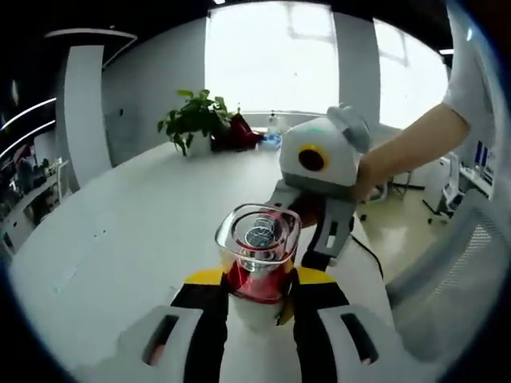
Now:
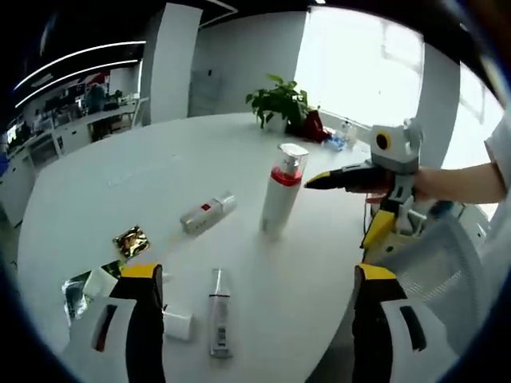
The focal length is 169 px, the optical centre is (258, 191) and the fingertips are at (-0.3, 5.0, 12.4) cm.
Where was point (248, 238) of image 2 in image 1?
[233, 344]
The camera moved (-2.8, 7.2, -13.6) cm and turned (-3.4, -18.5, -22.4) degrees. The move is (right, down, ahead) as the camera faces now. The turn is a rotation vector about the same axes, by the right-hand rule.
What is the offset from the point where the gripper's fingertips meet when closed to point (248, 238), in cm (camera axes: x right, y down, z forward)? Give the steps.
Same point in image 1: (233, 344)
Lens distortion: too large to triangulate
Estimated depth ≈ 29.4 cm
Right of the camera ≈ -1.8 cm
Down from the camera ≈ 8.4 cm
Offset = (right, down, depth) - fingertips = (-1.8, 8.4, 29.4) - (-0.3, 5.0, 12.4) = (-1.5, 3.4, 17.0) cm
If I closed now, would that point be between the fingertips? no
